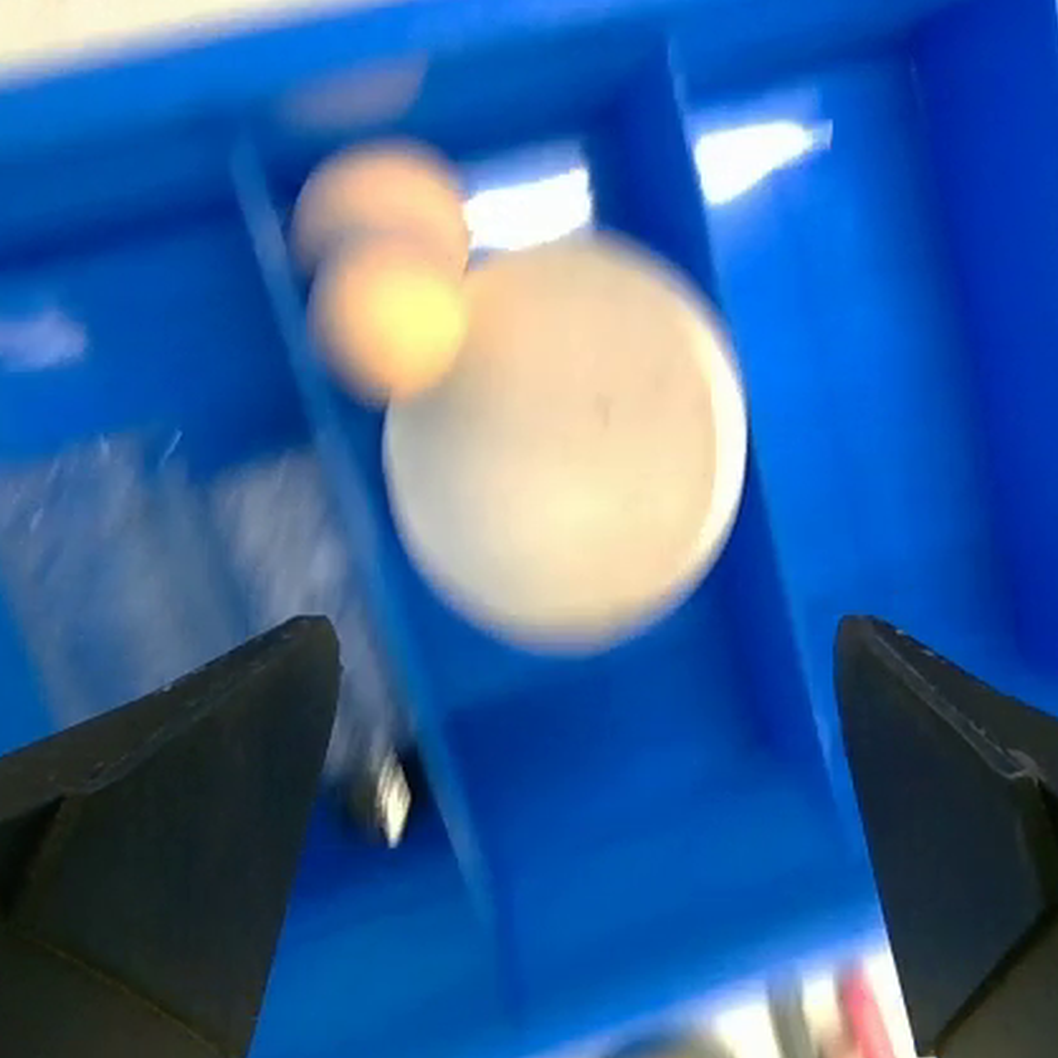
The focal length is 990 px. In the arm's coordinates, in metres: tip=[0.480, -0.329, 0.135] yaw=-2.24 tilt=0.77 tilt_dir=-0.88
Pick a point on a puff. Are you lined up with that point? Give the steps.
Puff: pixel (565, 439)
Going straight down, the gripper lands at: (526, 559)
Offset right in the picture ≈ 0.008 m
Offset up in the picture ≈ 0.027 m
Picture right, in the arm's axes = (cos(yaw), sin(yaw)) = (cos(-2.24), sin(-2.24)) = (-0.620, -0.784)
Picture up, in the arm's axes = (-sin(yaw), cos(yaw)) = (0.784, -0.620)
Move = offset right · picture right + offset up · picture up = 0.008 · (-0.620, -0.784) + 0.027 · (0.784, -0.620) = (0.016, -0.023) m
New position = tip + move = (0.480, -0.329) + (0.016, -0.023) = (0.496, -0.352) m
Distance to move = √(0.016² + (-0.023)²) = 0.028 m
Lined up (within 0.02 m)? 0.028 ≥ 0.02, so no
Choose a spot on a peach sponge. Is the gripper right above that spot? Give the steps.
Peach sponge: pixel (388, 312)
Going straight down, the gripper lands at: (526, 559)
Offset right in the picture ≈ -0.028 m
Offset up in the picture ≈ 0.052 m
Picture right, in the arm's axes = (cos(yaw), sin(yaw)) = (cos(-2.24), sin(-2.24)) = (-0.620, -0.784)
Picture up, in the arm's axes = (-sin(yaw), cos(yaw)) = (0.784, -0.620)
Move = offset right · picture right + offset up · picture up = -0.028 · (-0.620, -0.784) + 0.052 · (0.784, -0.620) = (0.058, -0.010) m
New position = tip + move = (0.480, -0.329) + (0.058, -0.010) = (0.538, -0.339) m
Distance to move = √(0.058² + (-0.010)²) = 0.059 m
Lined up (within 0.02 m)? 0.059 ≥ 0.02, so no
